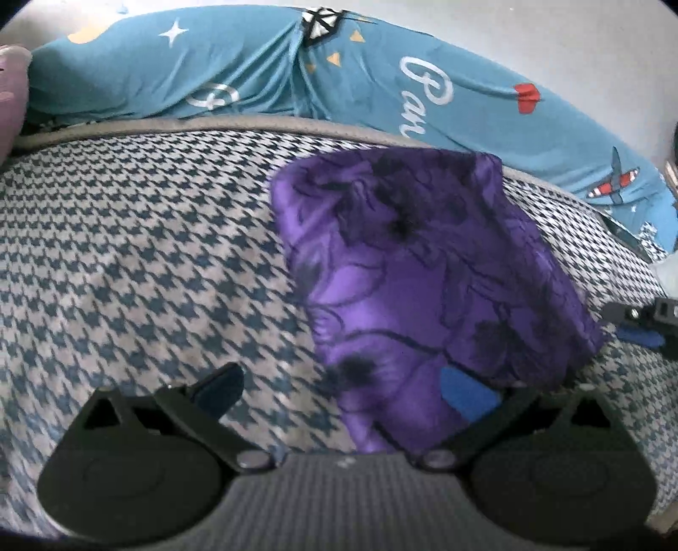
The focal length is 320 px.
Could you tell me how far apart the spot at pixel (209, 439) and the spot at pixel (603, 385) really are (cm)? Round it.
around 33 cm
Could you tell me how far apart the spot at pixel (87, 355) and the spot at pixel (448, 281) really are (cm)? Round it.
around 24 cm
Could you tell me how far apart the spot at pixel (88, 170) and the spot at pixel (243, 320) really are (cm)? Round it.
around 28 cm
